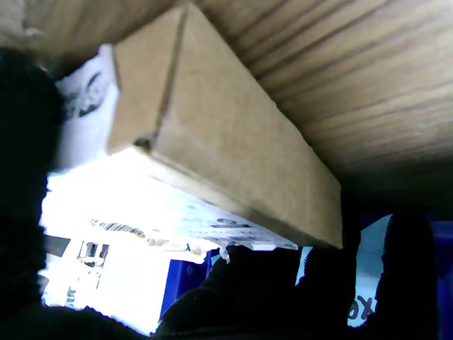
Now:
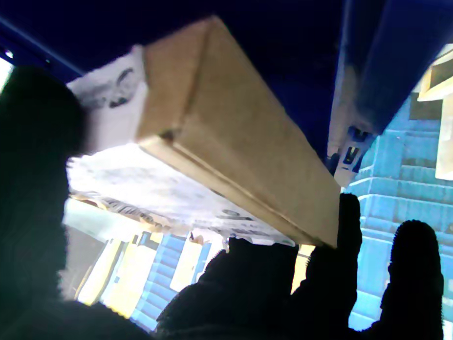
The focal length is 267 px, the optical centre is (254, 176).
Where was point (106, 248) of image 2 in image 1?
out of view
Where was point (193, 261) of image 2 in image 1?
out of view
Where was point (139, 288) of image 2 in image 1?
out of view
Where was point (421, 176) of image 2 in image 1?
out of view
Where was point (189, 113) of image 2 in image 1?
moved
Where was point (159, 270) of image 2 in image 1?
out of view
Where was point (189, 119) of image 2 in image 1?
moved
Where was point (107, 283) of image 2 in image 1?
out of view
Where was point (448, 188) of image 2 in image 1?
out of view
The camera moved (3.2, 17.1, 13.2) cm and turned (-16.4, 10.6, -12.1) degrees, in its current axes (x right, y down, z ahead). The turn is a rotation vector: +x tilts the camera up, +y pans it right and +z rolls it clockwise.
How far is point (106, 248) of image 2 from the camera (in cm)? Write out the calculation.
Same point in image 1: out of view, so can't triangulate
Depth: about 44.1 cm
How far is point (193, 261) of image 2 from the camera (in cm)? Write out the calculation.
Same point in image 1: out of view, so can't triangulate
Depth: about 35.6 cm
